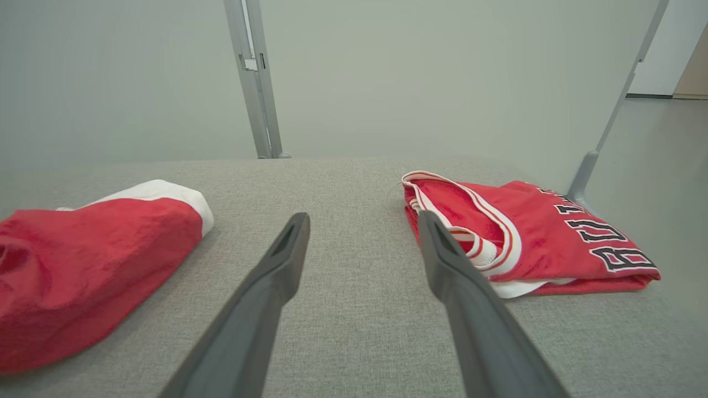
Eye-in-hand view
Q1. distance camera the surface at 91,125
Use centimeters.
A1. Approximately 72.8 centimeters.

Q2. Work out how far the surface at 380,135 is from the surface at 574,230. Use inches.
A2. Somewhere around 22.8 inches.

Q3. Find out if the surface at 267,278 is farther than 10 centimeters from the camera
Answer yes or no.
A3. No.

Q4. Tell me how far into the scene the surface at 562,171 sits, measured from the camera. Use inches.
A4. That's 33.4 inches.

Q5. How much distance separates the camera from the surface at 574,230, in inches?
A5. It's roughly 10.0 inches from the lens.

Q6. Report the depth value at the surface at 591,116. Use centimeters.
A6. It's roughly 75.2 centimeters from the lens.

